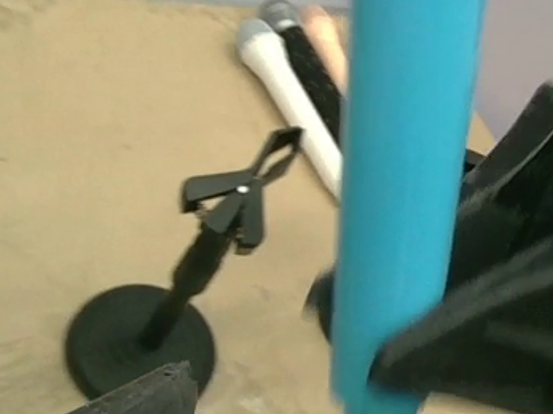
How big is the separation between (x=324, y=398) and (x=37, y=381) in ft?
0.72

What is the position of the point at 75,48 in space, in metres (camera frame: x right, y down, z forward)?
(-0.181, -0.147, 0.722)

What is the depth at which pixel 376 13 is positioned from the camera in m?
0.17

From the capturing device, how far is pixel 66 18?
0.74 metres

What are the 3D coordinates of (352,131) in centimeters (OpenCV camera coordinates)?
(2.0, -1.9, 17.9)

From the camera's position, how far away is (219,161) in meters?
0.71

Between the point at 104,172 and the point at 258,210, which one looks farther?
the point at 104,172

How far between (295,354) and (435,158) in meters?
0.46

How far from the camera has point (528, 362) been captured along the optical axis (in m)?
0.19

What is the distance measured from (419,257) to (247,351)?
42.8 cm

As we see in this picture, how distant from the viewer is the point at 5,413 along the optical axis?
0.49 m

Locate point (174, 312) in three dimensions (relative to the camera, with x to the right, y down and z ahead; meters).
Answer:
(-0.068, 0.074, 0.499)

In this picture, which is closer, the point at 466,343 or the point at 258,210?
the point at 466,343

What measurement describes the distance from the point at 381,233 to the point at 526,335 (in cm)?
5.6

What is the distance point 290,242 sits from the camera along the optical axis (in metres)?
0.69

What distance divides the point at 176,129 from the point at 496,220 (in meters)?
0.52

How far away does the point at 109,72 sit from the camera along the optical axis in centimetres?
72.2

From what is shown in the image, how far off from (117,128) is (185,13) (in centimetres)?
20.7

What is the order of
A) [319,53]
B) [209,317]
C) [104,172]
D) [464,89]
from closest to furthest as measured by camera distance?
[464,89] → [209,317] → [104,172] → [319,53]

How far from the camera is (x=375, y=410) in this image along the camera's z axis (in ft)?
0.65

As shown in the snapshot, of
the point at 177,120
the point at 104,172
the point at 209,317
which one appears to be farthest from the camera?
the point at 177,120

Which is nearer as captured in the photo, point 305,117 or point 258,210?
point 258,210

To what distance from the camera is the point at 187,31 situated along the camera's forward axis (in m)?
0.81
